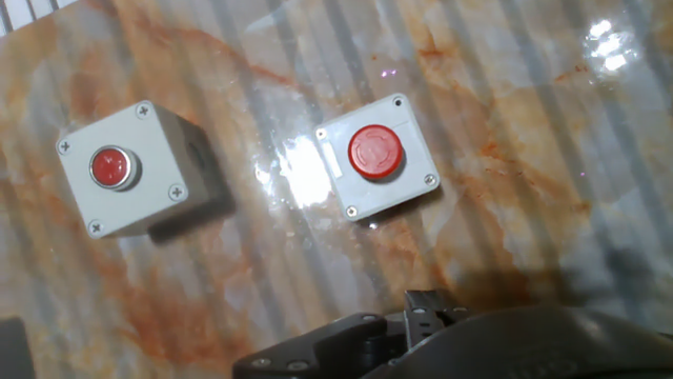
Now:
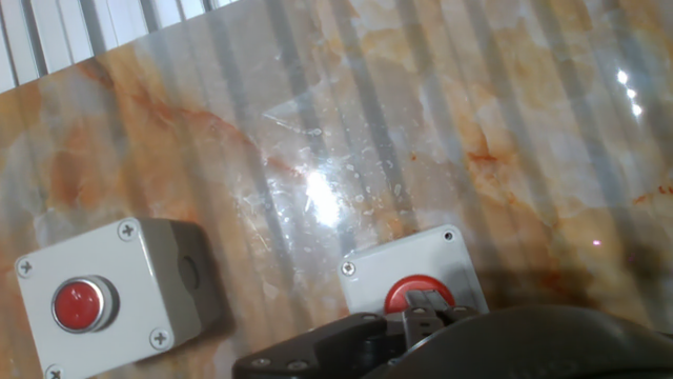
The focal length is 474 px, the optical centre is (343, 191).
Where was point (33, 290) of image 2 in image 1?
[72, 162]
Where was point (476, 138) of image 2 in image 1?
[425, 37]
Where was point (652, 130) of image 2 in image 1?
[569, 20]
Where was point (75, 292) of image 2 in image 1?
[107, 157]
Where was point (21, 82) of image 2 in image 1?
[38, 17]
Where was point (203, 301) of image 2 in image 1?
[207, 179]
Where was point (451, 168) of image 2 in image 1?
[405, 64]
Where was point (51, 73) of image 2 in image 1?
[61, 7]
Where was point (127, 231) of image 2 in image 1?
[143, 111]
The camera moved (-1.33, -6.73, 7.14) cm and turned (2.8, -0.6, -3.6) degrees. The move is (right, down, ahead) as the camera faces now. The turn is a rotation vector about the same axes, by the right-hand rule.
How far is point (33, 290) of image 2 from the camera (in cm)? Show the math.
In image 1: (72, 162)
Lens distortion: small
Corrected for the turn = (72, 162) rotated by (-2.8, 0.6, 3.6) degrees = (81, 169)
Shift in y = 169 − 290 = -121 px
Pixels from centre = 169 − 191 = -22 px
Depth = (focal length × move down − pixels from centre × move ahead) ÷ shift = (474 × (-6.73) − (-22) × 7.14) ÷ (-121) = (-3190.02 − (-157.08)) ÷ (-121) = -3032.94 ÷ (-121) = 25.1 cm
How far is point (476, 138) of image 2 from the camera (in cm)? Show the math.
In image 1: (425, 37)
Lens distortion: small
Corrected for the turn = (425, 37) rotated by (-2.8, 0.6, 3.6) degrees = (438, 67)
Shift in y = 67 − 138 = -71 px
Pixels from centre = 67 − 191 = -124 px
Depth = (focal length × move down − pixels from centre × move ahead) ÷ shift = (474 × (-6.73) − (-124) × 7.14) ÷ (-71) = (-3190.02 − (-885.36)) ÷ (-71) = -2304.66 ÷ (-71) = 32.5 cm
